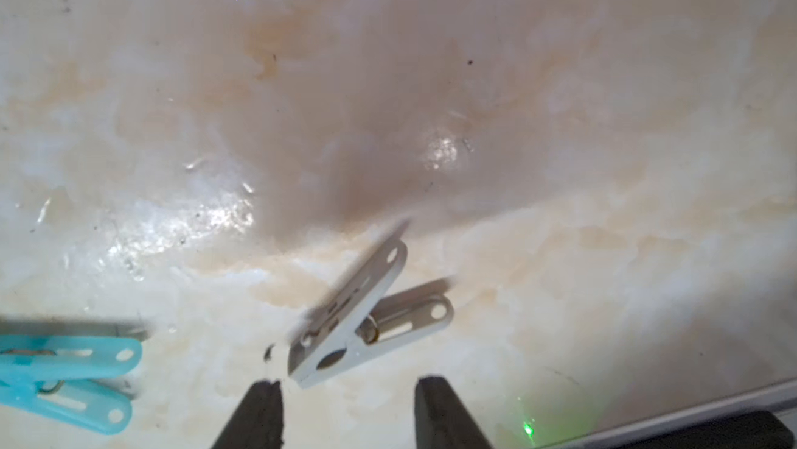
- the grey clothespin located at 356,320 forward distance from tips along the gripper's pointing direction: 3 centimetres
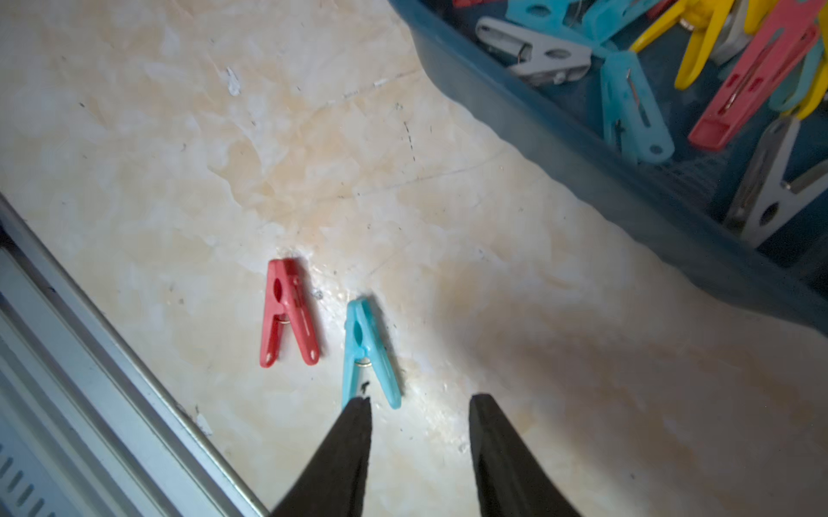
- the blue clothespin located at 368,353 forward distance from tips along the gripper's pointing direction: 5 centimetres
